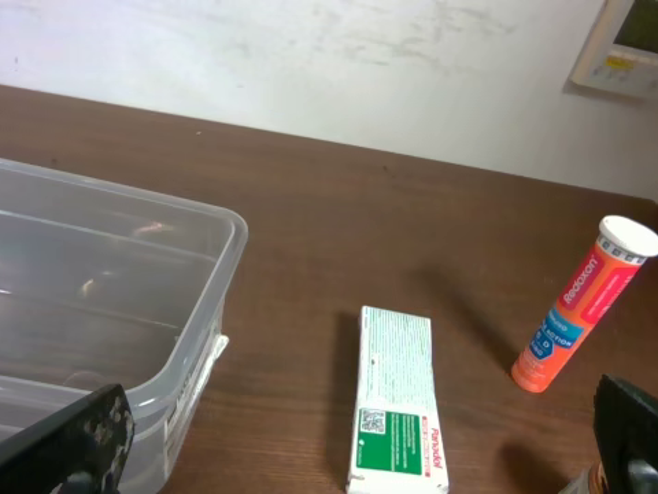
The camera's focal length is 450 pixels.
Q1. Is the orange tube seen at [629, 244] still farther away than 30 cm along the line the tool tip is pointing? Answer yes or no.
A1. No.

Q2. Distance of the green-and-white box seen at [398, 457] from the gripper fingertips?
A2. approx 15.6 cm

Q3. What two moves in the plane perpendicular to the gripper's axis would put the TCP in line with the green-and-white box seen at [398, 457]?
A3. You'd move 2.7 cm right and 12.3 cm down.

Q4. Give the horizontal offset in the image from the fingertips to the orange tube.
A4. Roughly 15.6 cm right for the orange tube.

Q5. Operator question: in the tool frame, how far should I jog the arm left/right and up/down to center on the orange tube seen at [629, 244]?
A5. You'd move 15.6 cm right and 2.9 cm down.

